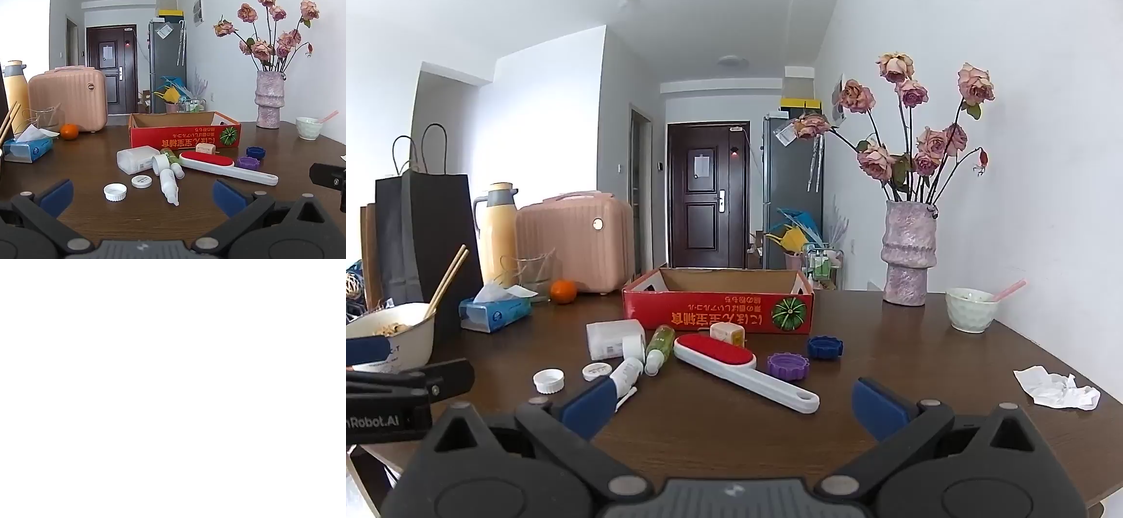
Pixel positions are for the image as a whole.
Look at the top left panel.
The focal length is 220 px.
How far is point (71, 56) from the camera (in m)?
4.14
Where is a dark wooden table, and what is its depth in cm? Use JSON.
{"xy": [92, 154], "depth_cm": 60.8}
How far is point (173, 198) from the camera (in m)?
0.36
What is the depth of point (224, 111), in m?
1.89
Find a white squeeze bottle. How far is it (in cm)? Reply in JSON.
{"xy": [169, 183], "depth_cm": 38.9}
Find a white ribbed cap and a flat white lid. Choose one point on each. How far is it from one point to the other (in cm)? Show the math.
White ribbed cap: at (115, 192), depth ≈ 37.9 cm
Flat white lid: at (142, 182), depth ≈ 42.8 cm
Gap in the image plane ≈ 4.9 cm
Depth gap = 42.8 - 37.9 = 4.9 cm
Distance = √(gap in the image plane² + depth gap²) = √(4.9² + 4.9²) = 6.9 cm
